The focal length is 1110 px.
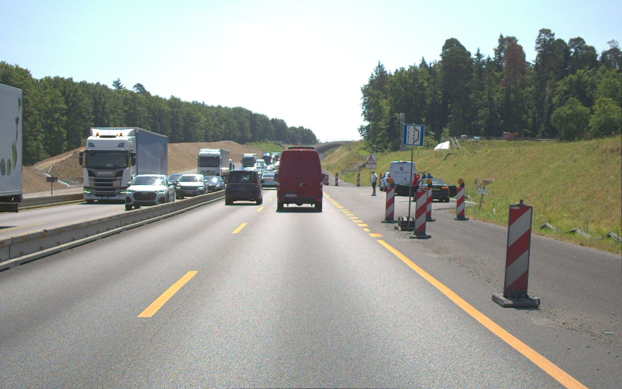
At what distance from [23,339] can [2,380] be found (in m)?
2.19

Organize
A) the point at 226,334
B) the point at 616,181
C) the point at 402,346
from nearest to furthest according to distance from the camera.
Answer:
the point at 402,346
the point at 226,334
the point at 616,181

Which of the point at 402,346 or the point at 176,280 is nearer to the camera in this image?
the point at 402,346

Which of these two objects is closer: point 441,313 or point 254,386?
point 254,386

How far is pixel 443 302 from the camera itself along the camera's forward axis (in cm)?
1371

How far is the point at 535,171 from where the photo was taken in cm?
6309

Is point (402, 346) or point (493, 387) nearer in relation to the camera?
point (493, 387)

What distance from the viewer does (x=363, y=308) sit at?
12.9 m

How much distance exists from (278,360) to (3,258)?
9216mm

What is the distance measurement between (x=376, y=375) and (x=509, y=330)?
306 cm

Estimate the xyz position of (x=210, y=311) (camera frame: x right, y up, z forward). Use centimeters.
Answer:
(-114, -138, 1277)

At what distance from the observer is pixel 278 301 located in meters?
13.7

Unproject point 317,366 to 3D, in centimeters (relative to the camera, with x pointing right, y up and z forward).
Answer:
(7, -142, 903)

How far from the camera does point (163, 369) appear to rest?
8954mm

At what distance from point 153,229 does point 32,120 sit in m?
5.86

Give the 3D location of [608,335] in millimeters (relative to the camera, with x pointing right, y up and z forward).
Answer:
(2983, -1432, 11057)

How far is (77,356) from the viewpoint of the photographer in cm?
953

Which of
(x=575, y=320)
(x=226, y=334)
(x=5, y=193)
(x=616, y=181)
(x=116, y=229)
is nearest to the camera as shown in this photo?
(x=226, y=334)

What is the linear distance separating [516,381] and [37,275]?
10361 millimetres

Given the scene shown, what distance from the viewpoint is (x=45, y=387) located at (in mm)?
8034

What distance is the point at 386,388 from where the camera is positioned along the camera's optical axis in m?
8.16

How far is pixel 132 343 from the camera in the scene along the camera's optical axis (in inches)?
403

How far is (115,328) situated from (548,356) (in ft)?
14.1
